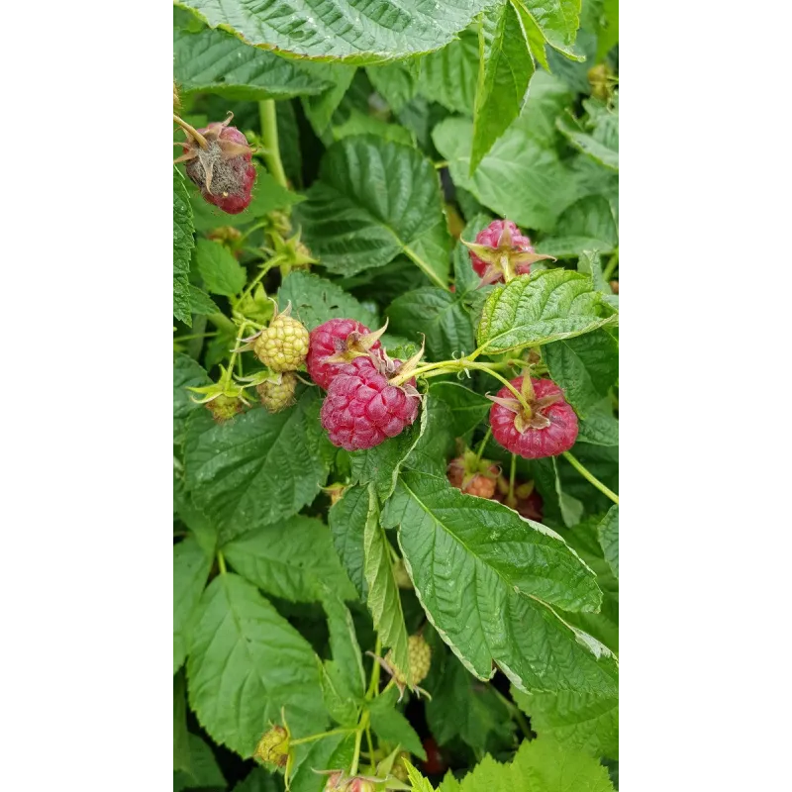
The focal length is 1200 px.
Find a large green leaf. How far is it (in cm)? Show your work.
Pixel: (498, 587)
Edges: (399, 480), (601, 690)
Span in the image = sqrt((601 - 399)**2 + (690 - 480)**2) = 291 px
Actual span ~ 6.8 cm
Distance from the camera = focal length * actual span / span in the image = 1200 * 6.8 / 291 = 28.0 cm
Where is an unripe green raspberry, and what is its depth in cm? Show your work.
Pixel: (282, 345)
Edges: (271, 368), (294, 319)
Span in the image = sqrt((294 - 271)**2 + (368 - 319)**2) = 54 px
Actual span ~ 1.3 cm
Distance from the camera = focal length * actual span / span in the image = 1200 * 1.3 / 54 = 28.9 cm
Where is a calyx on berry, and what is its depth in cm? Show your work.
Pixel: (502, 252)
Edges: (462, 244), (554, 258)
Span in the image = sqrt((554 - 462)**2 + (258 - 244)**2) = 93 px
Actual span ~ 2.3 cm
Distance from the camera = focal length * actual span / span in the image = 1200 * 2.3 / 93 = 29.7 cm
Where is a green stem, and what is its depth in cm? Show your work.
Pixel: (271, 141)
Edges: (264, 99), (281, 186)
Span in the image = sqrt((281 - 264)**2 + (186 - 99)**2) = 89 px
Actual span ~ 2.5 cm
Distance from the camera = focal length * actual span / span in the image = 1200 * 2.5 / 89 = 33.7 cm
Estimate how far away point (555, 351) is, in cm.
28.2
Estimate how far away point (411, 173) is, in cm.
34.7
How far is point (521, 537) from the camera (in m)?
0.280
